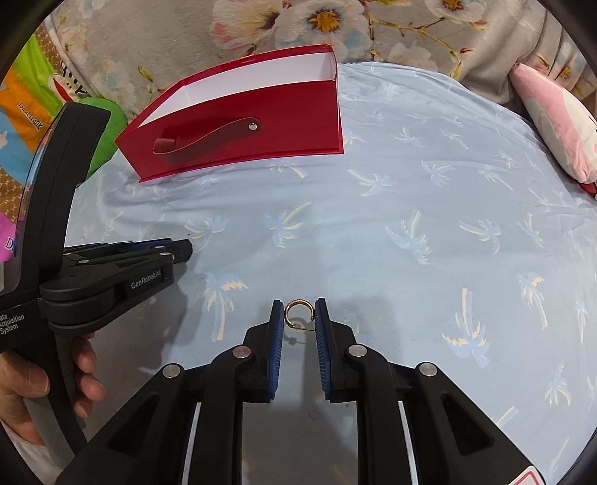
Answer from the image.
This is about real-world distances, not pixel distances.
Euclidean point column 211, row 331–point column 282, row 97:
22.3 centimetres
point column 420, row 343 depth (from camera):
12.4 centimetres
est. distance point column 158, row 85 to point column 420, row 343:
75.3 centimetres
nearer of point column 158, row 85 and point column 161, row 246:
Point column 161, row 246
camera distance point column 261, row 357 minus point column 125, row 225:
-16.2 centimetres
